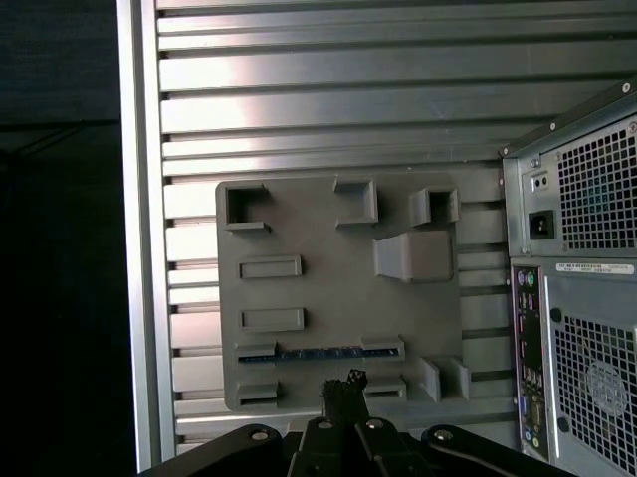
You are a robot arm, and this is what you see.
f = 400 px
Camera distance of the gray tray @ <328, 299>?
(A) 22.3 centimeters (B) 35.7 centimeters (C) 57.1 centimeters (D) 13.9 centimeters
(B)
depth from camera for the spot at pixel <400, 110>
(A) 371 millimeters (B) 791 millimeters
(A)
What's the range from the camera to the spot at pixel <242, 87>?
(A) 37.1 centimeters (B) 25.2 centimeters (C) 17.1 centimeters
(A)
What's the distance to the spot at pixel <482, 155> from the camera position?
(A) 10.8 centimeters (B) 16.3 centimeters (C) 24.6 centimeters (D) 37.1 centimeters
(D)
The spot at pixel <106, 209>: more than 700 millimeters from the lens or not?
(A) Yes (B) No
(A)
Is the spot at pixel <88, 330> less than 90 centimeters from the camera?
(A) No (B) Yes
(A)
